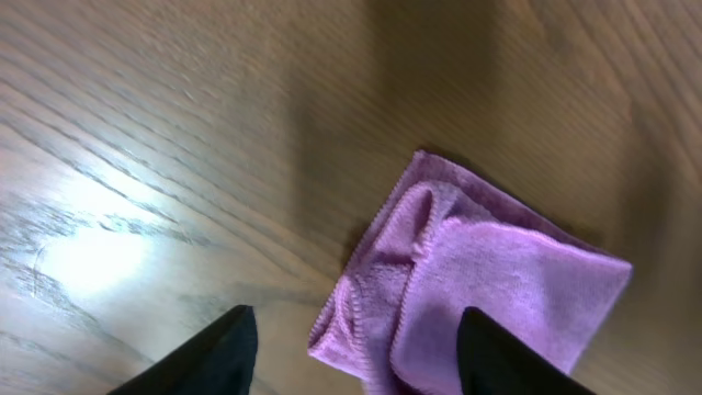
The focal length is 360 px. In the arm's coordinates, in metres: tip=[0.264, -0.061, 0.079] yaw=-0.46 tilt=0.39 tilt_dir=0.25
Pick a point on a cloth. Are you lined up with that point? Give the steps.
Cloth: pixel (459, 250)
Going straight down, the gripper lands at: (297, 229)
Gap right in the picture ≈ 0.077 m
Gap up in the picture ≈ -0.009 m
Picture right, in the arm's axes = (cos(yaw), sin(yaw)) = (cos(-0.46), sin(-0.46)) = (0.896, -0.444)
Picture up, in the arm's axes = (-sin(yaw), cos(yaw)) = (0.444, 0.896)
Move = gap right · picture right + gap up · picture up = 0.077 · (0.896, -0.444) + (-0.009) · (0.444, 0.896) = (0.065, -0.042) m
Target = tip + move = (0.264, -0.061) + (0.065, -0.042) = (0.329, -0.103) m
Length of the move = √(0.065² + (-0.042)²) = 0.077 m
Lined up (within 0.02 m)? 0.077 ≥ 0.02, so no
